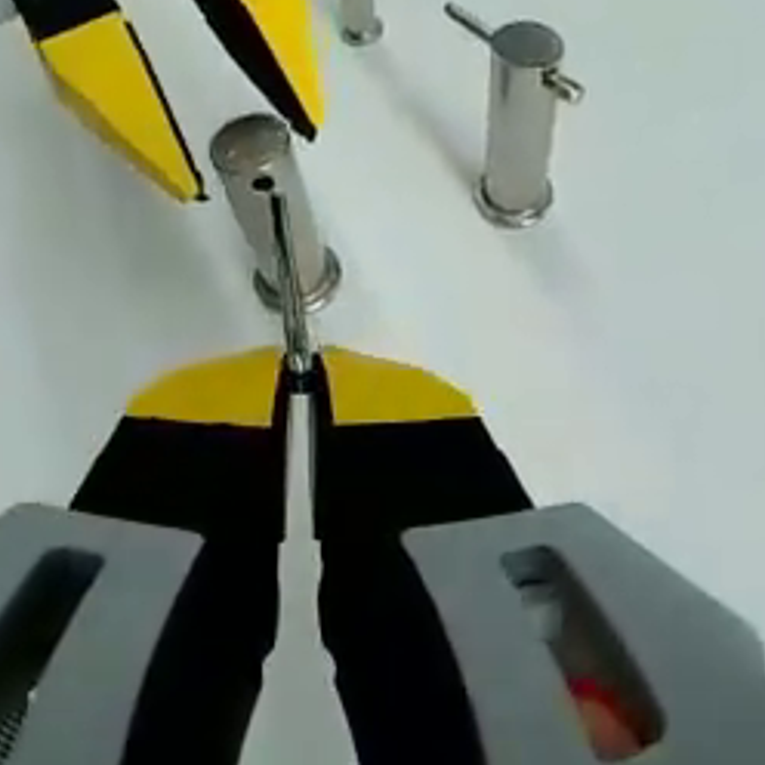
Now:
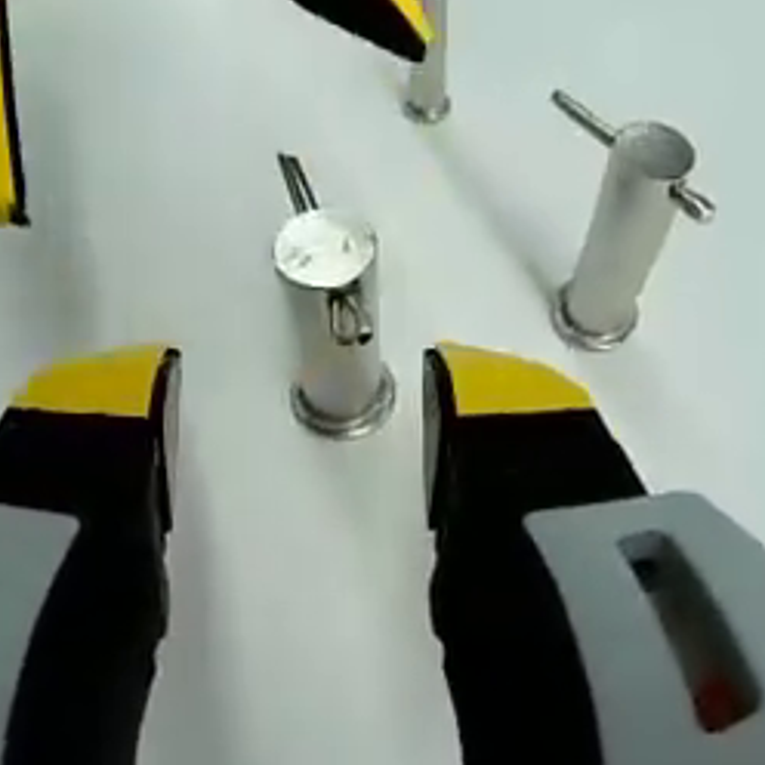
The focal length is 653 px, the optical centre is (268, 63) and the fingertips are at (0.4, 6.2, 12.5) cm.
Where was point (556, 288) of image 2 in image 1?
[477, 175]
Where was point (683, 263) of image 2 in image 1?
[584, 143]
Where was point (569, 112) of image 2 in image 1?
[459, 20]
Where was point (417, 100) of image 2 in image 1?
[352, 26]
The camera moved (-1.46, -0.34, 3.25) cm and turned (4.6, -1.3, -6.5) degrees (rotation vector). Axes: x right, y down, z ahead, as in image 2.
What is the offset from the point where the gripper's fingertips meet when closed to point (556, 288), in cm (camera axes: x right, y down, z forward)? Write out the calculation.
In image 1: (477, 175)
Lens distortion: too large to triangulate
Depth ≈ 17.2 cm
Right of the camera ≈ 8.5 cm
Down from the camera ≈ 6.7 cm
From the fingertips = (right, down, depth) - fingertips = (8.5, 6.7, 17.2) - (0.4, 6.2, 12.5) = (8.1, 0.5, 4.7) cm
Between the fingers? no
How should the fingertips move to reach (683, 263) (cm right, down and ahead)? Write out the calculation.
In image 1: (584, 143)
Lens distortion: too large to triangulate
Depth ≈ 16.8 cm
Right of the camera ≈ 13.0 cm
Down from the camera ≈ 6.3 cm
From the fingertips = (right, down, depth) - fingertips = (13.0, 6.3, 16.8) - (0.4, 6.2, 12.5) = (12.6, 0.1, 4.3) cm
Between the fingers? no
